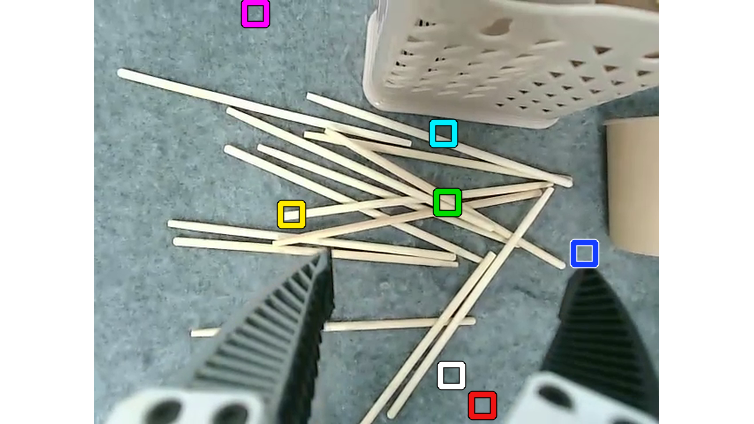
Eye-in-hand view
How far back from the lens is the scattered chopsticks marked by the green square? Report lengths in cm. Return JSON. {"value_cm": 25.6}
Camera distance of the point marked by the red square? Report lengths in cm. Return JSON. {"value_cm": 28.1}
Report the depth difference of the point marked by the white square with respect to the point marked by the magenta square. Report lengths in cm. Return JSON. {"value_cm": 4.0}
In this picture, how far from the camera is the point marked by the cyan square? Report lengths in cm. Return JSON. {"value_cm": 25.2}
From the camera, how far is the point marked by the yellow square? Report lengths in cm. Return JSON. {"value_cm": 24.9}
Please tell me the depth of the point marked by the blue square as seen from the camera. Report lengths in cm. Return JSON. {"value_cm": 26.9}
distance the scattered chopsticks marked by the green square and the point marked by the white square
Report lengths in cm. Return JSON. {"value_cm": 12.0}
